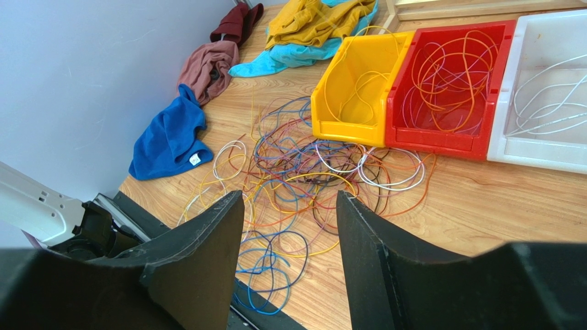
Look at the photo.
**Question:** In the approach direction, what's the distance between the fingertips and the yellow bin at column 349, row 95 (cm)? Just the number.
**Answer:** 34.5

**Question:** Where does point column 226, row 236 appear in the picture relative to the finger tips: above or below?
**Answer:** below

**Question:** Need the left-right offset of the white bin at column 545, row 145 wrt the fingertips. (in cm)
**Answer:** 26.1 to the right

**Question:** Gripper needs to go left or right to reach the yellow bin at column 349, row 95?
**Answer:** right

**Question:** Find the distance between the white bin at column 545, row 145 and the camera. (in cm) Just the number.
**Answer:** 29.9

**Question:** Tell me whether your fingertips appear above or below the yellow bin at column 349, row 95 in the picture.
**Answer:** below

